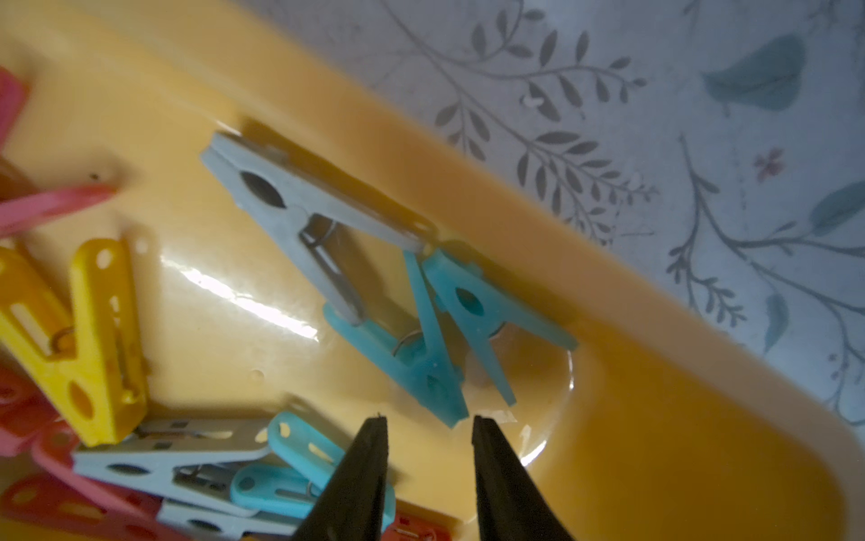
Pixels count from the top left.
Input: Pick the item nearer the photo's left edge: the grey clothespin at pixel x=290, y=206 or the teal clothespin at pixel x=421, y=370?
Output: The grey clothespin.
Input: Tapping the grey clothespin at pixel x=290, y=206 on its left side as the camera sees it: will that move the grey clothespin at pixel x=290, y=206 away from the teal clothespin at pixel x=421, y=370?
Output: No.
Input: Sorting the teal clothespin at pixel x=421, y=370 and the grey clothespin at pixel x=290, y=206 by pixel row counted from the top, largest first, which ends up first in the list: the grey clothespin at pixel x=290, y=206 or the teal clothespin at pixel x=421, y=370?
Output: The teal clothespin.
